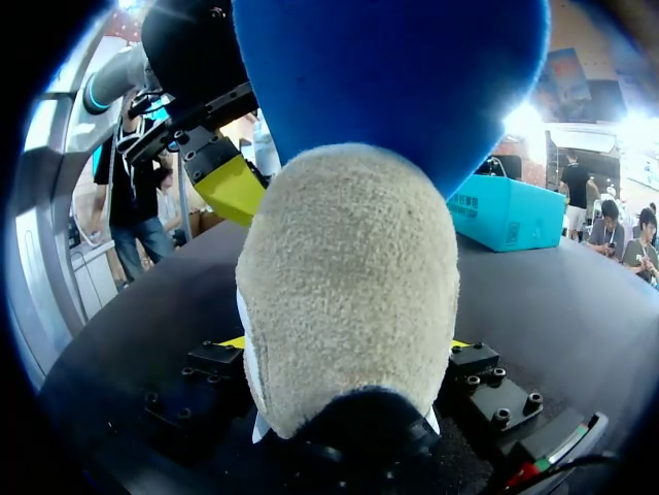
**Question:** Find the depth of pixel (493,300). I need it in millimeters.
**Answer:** It's roughly 196 millimeters from the lens.

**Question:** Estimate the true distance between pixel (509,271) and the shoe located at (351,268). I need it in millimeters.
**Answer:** roughly 333 millimeters

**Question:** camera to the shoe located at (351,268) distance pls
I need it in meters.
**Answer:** 0.043 meters from the camera.

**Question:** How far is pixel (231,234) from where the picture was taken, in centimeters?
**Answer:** Close to 47.7 centimeters.

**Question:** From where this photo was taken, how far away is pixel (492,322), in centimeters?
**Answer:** It's 16.3 centimeters away.

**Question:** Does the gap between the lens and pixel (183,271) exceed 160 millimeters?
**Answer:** Yep

